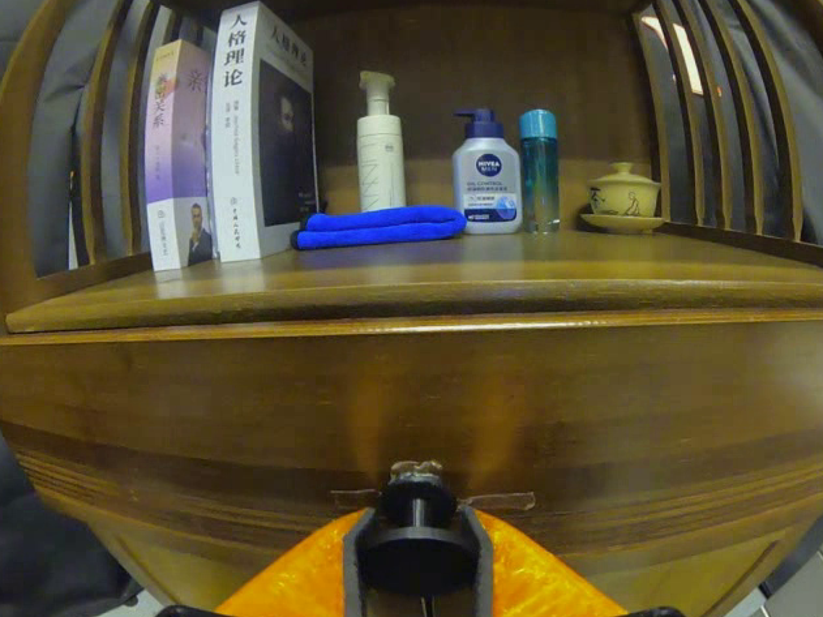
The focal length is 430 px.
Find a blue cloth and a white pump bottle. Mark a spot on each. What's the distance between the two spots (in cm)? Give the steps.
Blue cloth: at (416, 223), depth: about 32.6 cm
White pump bottle: at (376, 128), depth: about 34.6 cm
Difference in the image plane: about 12.8 cm
Depth difference = 34.6 - 32.6 = 2.0 cm
Total distance = sqrt(difference in the image plane^2 + depth difference^2) = sqrt(12.8^2 + 2.0^2) = 13.0 cm
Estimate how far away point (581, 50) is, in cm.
37.8
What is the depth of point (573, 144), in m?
0.430
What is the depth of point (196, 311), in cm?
15.7
